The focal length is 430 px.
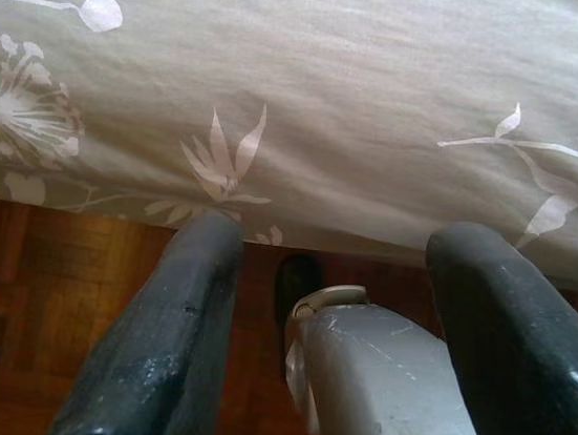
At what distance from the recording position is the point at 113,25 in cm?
21.7

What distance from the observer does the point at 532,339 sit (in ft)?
0.198

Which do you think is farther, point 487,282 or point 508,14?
point 508,14

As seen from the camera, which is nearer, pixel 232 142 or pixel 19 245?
pixel 232 142

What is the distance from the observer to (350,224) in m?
0.253

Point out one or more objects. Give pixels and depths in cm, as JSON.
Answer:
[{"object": "floor", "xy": [33, 311], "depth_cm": 68.2}]

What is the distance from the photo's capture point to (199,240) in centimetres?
8.3

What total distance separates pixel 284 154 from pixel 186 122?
5.5 centimetres

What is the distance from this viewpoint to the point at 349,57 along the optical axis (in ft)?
0.708

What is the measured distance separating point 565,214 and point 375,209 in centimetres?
10.8

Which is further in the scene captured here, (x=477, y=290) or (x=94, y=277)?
(x=94, y=277)

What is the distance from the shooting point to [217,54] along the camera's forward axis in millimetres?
217

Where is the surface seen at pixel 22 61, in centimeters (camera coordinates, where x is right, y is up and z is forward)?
(-13.7, 8.1, 22.1)

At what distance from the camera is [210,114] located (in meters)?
0.223

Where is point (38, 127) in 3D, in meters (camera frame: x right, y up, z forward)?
(-0.137, 0.049, 0.233)

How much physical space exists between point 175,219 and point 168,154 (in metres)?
0.053

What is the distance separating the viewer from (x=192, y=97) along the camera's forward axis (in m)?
0.221

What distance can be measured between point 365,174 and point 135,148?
12.7 centimetres
